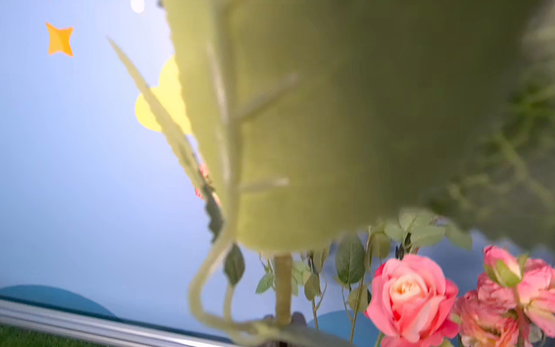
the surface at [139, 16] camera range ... 45.1 centimeters.
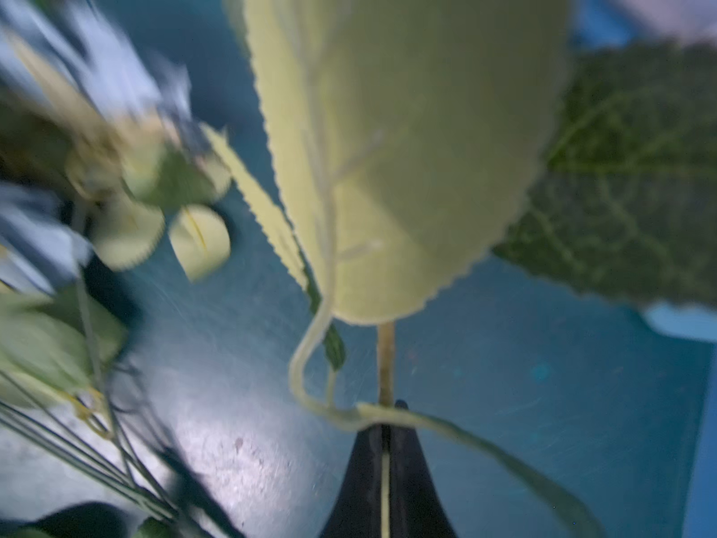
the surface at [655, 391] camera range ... 31.4 centimeters.
